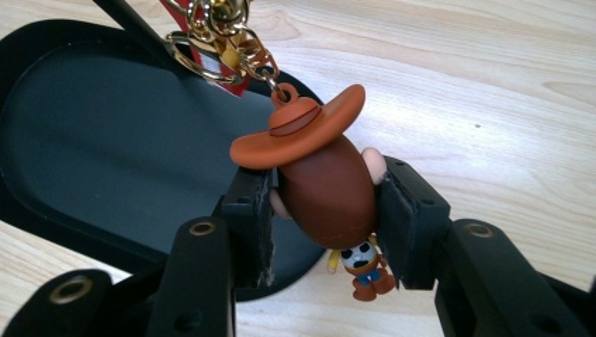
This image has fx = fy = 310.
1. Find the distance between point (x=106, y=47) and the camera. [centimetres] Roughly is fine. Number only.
25
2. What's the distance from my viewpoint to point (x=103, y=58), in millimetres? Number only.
247
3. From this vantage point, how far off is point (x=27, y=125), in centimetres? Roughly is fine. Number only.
25
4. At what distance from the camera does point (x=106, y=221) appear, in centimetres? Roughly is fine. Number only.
23
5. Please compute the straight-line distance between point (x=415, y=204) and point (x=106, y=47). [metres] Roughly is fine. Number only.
0.27
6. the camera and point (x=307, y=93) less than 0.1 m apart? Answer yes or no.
no
